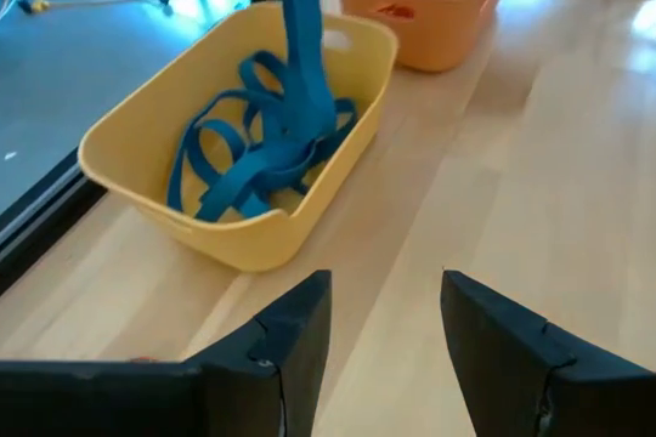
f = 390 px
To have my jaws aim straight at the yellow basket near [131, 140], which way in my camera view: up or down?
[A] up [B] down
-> [A] up
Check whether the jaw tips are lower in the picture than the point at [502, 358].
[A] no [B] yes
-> [A] no
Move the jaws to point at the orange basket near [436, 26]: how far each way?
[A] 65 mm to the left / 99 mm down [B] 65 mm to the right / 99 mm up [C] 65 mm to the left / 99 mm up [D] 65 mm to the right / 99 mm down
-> [B] 65 mm to the right / 99 mm up
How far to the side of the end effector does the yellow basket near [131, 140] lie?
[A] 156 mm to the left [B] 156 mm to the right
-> [A] 156 mm to the left
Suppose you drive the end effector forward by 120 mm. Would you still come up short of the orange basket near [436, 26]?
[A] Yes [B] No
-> [A] Yes
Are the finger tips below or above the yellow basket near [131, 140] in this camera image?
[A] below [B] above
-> [A] below
